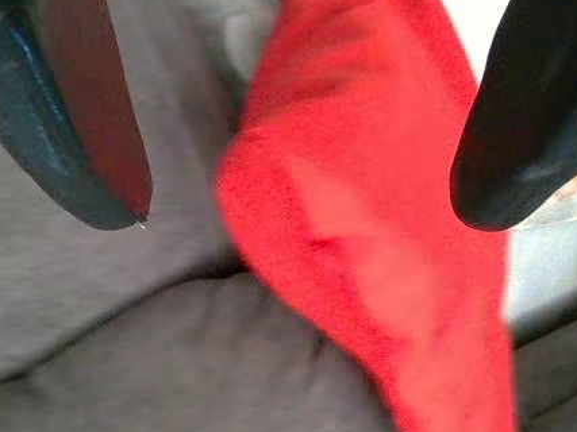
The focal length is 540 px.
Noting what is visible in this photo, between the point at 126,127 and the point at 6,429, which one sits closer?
the point at 126,127

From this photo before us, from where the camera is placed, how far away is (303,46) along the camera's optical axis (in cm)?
30.2

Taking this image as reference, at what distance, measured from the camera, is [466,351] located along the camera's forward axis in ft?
0.810

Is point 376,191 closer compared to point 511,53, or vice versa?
point 511,53

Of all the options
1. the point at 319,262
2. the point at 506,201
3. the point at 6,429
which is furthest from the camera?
the point at 6,429

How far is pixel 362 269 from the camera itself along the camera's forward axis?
195 millimetres

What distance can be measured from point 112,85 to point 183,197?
219 millimetres

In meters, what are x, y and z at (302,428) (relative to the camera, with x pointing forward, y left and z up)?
(0.252, -0.006, -0.102)

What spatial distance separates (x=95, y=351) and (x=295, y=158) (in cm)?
16.9

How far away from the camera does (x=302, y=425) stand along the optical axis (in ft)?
0.828

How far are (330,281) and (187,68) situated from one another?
17.1 cm

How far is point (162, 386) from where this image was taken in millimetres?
260

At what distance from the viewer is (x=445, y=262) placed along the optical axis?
0.227 m

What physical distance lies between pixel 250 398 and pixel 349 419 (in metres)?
0.050

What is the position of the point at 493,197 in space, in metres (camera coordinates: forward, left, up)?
(0.087, -0.034, 0.003)

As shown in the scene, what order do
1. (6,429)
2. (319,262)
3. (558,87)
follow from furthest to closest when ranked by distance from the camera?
1. (6,429)
2. (319,262)
3. (558,87)

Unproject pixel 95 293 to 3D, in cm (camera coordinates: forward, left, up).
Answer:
(28.1, 10.1, -4.1)

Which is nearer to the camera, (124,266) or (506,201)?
(506,201)

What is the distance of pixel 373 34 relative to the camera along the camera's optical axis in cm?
31.3

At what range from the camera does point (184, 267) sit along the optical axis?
12.02 inches

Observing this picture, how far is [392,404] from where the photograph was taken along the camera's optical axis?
0.239 meters

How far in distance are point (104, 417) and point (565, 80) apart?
258 millimetres

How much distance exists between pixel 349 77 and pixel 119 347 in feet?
0.584
